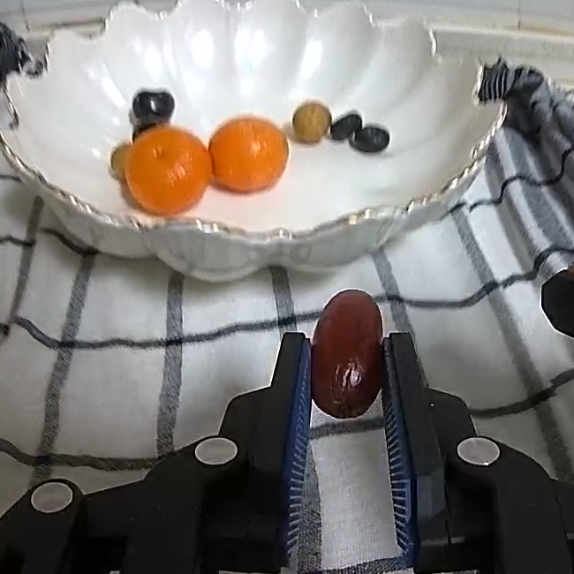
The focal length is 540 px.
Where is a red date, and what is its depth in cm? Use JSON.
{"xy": [349, 360], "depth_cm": 11.7}
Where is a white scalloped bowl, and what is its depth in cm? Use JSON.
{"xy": [265, 54], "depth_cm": 40.2}
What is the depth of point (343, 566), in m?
0.160
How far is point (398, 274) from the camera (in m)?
0.274
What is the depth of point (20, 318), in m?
0.222
